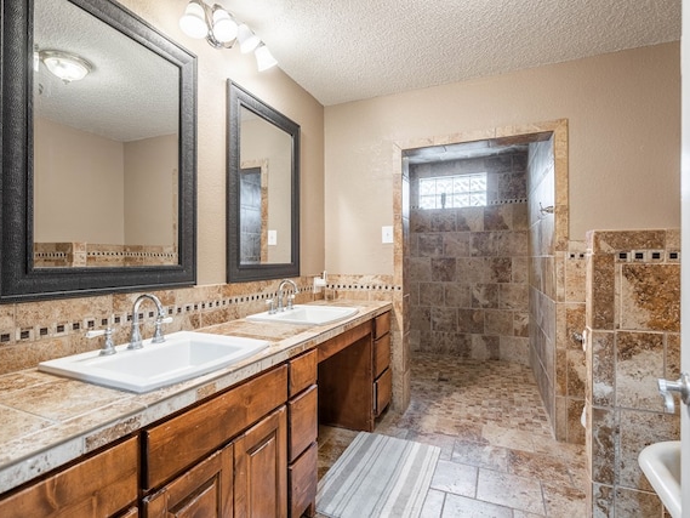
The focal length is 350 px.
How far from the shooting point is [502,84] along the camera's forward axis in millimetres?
2426

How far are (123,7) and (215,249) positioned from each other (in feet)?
3.39

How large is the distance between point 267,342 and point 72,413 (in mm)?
659

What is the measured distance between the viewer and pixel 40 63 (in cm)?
109

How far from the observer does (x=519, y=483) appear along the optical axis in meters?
1.81

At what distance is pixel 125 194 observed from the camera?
1.39 m

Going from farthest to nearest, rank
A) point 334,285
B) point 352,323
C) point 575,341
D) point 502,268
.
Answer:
point 502,268
point 334,285
point 575,341
point 352,323

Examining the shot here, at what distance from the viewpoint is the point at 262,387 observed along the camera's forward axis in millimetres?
1177

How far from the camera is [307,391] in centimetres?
147

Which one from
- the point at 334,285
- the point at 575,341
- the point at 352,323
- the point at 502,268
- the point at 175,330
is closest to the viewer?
the point at 175,330

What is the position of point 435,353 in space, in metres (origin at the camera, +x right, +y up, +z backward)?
(1.07, -1.12, -4.23)

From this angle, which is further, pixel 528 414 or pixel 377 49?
pixel 528 414

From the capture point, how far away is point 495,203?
13.1ft

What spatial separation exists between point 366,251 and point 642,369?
5.76 ft

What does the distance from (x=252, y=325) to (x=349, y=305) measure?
3.09 feet

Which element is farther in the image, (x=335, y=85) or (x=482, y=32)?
(x=335, y=85)

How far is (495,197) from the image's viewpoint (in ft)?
13.1

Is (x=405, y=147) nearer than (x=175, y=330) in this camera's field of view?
No

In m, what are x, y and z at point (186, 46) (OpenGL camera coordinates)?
(-0.73, 0.97, -1.60)

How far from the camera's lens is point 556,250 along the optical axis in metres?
2.31

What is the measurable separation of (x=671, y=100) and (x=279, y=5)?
7.41ft

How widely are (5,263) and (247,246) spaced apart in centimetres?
112

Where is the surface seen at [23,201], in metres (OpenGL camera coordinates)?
(-0.96, 0.17, -1.03)
